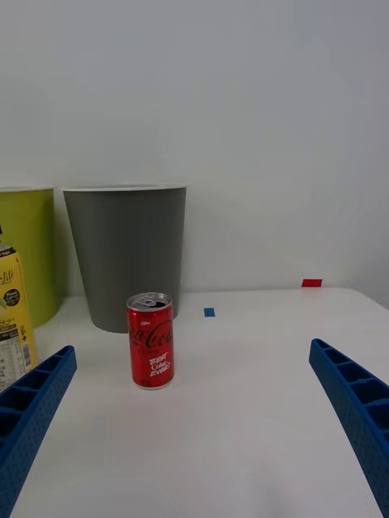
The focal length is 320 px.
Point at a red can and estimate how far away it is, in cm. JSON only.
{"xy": [151, 340], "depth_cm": 35.9}
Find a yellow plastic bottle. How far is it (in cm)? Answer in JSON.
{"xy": [12, 320], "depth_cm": 35.7}
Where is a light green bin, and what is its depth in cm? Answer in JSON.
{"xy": [29, 250], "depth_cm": 49.2}
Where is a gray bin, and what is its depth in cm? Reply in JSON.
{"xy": [126, 255], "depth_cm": 47.3}
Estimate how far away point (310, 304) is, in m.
0.618
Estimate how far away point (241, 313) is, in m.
0.583
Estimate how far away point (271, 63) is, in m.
0.574
